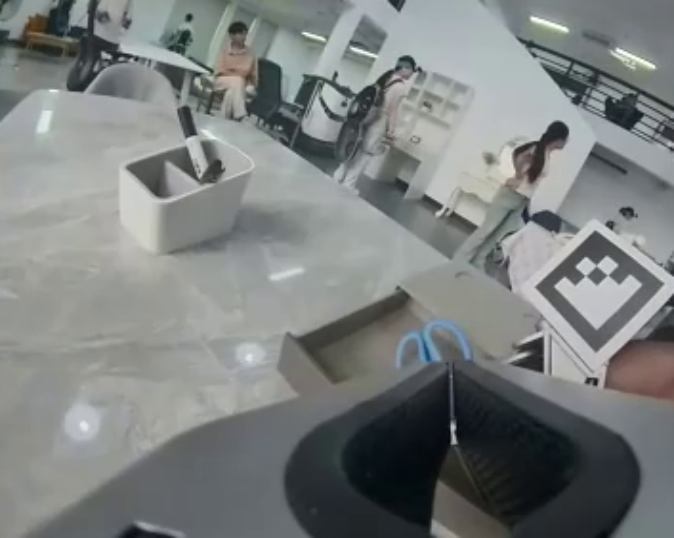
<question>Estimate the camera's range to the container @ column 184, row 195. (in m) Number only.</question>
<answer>0.26</answer>
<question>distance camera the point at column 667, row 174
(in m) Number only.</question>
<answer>2.23</answer>
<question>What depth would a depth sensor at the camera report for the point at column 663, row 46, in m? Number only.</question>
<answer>1.91</answer>
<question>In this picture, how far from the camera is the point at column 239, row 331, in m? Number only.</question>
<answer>0.25</answer>
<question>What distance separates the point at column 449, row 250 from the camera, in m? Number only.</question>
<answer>2.61</answer>
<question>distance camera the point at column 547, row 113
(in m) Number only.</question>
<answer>2.56</answer>
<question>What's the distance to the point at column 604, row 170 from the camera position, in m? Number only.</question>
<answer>3.03</answer>
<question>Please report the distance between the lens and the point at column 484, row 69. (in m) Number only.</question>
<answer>2.85</answer>
